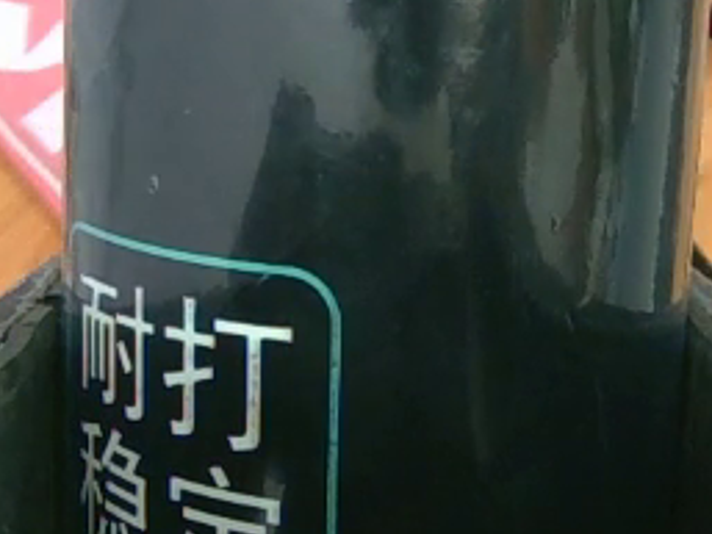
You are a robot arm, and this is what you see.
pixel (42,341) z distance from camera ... 11.7 centimeters
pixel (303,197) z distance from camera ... 9.1 centimeters
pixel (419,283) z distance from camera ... 9.3 centimeters
